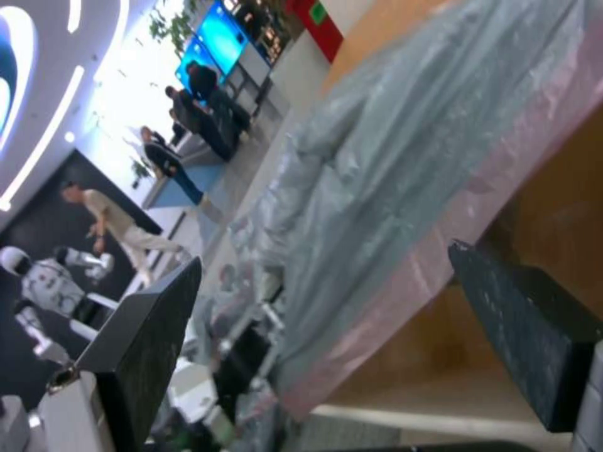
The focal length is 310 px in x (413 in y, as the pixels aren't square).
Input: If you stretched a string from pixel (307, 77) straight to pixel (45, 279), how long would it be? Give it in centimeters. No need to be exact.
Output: About 220 cm
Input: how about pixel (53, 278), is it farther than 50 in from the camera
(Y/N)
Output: Y
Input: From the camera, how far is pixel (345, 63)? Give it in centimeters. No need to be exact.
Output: About 60 cm
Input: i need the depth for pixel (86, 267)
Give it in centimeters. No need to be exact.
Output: About 231 cm
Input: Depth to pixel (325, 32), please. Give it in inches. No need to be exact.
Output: About 37 in
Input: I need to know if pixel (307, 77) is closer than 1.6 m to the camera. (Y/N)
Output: Y
